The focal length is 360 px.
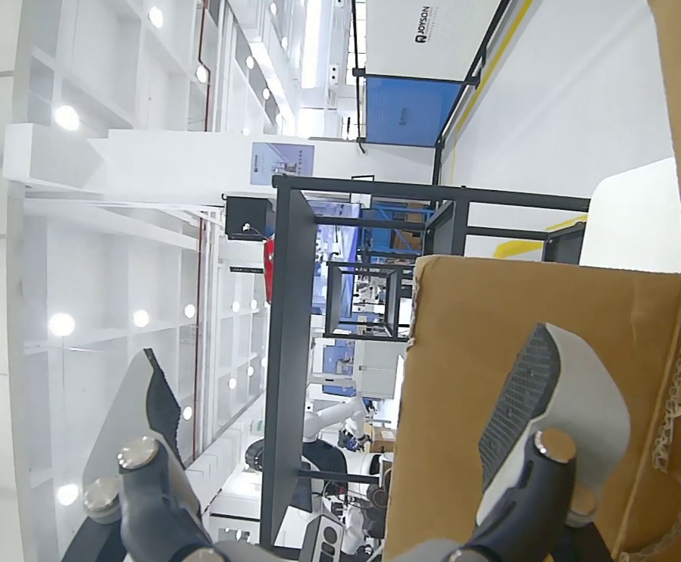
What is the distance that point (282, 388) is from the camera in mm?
751

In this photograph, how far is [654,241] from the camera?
35.7 centimetres

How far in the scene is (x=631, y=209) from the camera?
399 mm

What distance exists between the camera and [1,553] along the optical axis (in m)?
3.452

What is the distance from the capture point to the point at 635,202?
391 mm

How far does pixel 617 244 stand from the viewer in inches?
16.51

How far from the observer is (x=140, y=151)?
383.5 cm

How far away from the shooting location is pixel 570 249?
0.874 m
